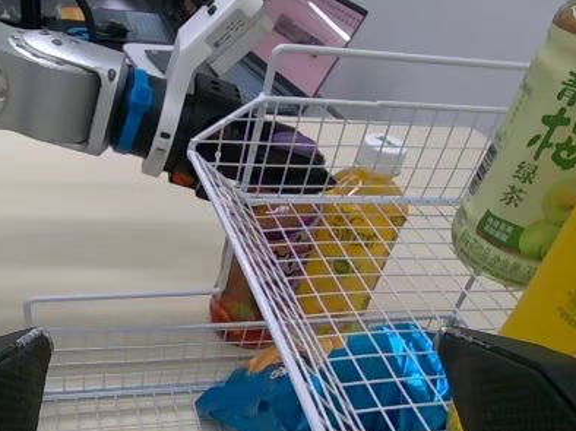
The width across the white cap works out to 1 inch.
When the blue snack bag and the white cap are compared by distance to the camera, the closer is the blue snack bag.
